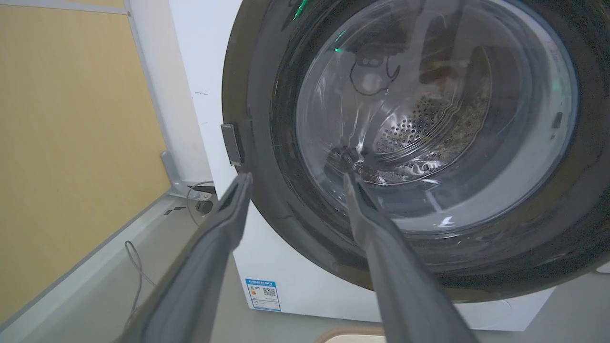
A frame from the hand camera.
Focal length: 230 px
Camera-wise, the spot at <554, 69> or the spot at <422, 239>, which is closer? The spot at <554, 69>.
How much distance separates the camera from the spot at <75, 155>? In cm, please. 64.9 cm.
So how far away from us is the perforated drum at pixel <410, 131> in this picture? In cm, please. 35.0 cm.
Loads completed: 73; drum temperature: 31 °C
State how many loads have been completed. 73 loads
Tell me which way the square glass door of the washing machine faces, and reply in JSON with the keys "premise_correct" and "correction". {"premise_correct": false, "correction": "The glass door is round, not square."}
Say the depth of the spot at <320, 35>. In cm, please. 27.8 cm.
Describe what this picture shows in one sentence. Two dark gripper fingers point toward a white front-loading washing machine with a large round dark-rimmed glass door, beside a yellowish wood-toned panel and a cable on the floor.
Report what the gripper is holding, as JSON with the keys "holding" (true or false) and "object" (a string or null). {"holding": false, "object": null}
